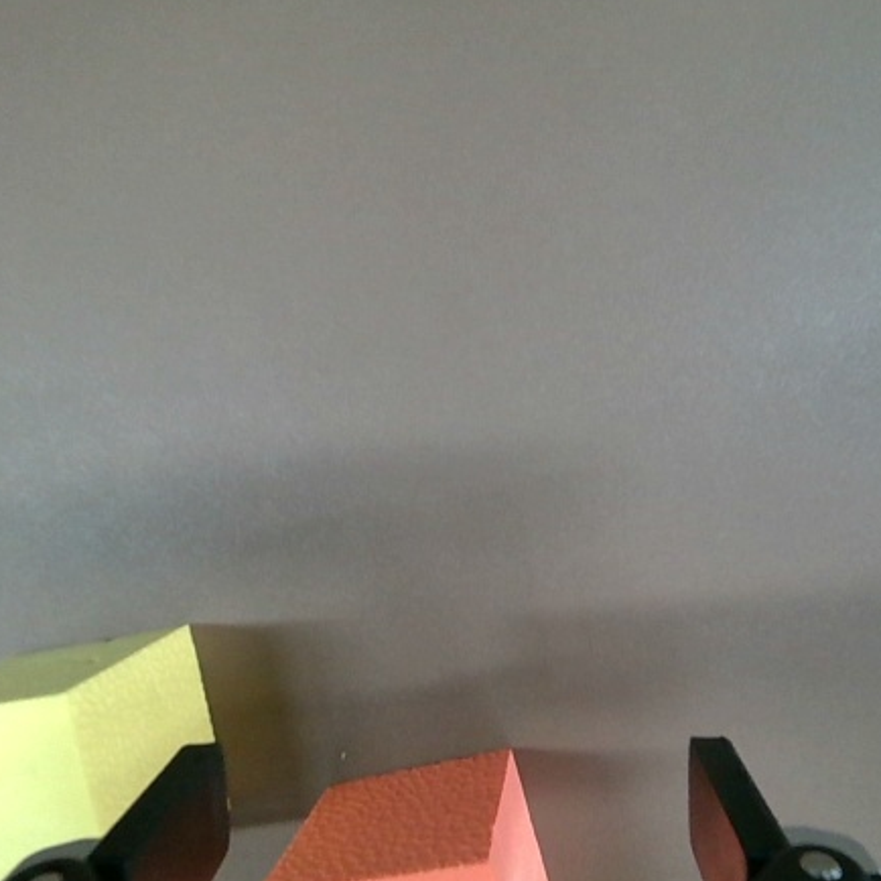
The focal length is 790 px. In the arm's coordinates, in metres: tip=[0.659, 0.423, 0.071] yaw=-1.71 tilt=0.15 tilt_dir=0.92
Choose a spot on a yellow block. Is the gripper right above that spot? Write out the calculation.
Yellow block: at (21, 758)
Where the gripper would land: (503, 655)
Error right in the picture: about -0.109 m
Error up in the picture: about -0.008 m
Picture right, in the arm's axes = (cos(yaw), sin(yaw)) = (cos(-1.71), sin(-1.71)) = (-0.139, -0.990)
Picture up, in the arm's axes = (-sin(yaw), cos(yaw)) = (0.990, -0.139)
Move = error right * picture right + error up * picture up = -0.109 * (-0.139, -0.990) + (-0.008) * (0.990, -0.139) = (0.007, 0.109) m
Goal = tip + move = (0.659, 0.423) + (0.007, 0.109) = (0.666, 0.532) m
Length of the move = sqrt(0.007^2 + 0.109^2) = 0.109 m
Lined up (within 0.02 m)? 0.109 >= 0.02, so no
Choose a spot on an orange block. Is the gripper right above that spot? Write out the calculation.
Orange block: at (413, 859)
Where the gripper would land: (503, 655)
Error right in the picture: about -0.017 m
Error up in the picture: about -0.037 m
Picture right, in the arm's axes = (cos(yaw), sin(yaw)) = (cos(-1.71), sin(-1.71)) = (-0.139, -0.990)
Picture up, in the arm's axes = (-sin(yaw), cos(yaw)) = (0.990, -0.139)
Move = error right * picture right + error up * picture up = -0.017 * (-0.139, -0.990) + (-0.037) * (0.990, -0.139) = (-0.034, 0.022) m
Goal = tip + move = (0.659, 0.423) + (-0.034, 0.022) = (0.625, 0.445) m
Length of the move = sqrt((-0.034)^2 + 0.022^2) = 0.040 m
Lined up (within 0.02 m)? 0.040 >= 0.02, so no
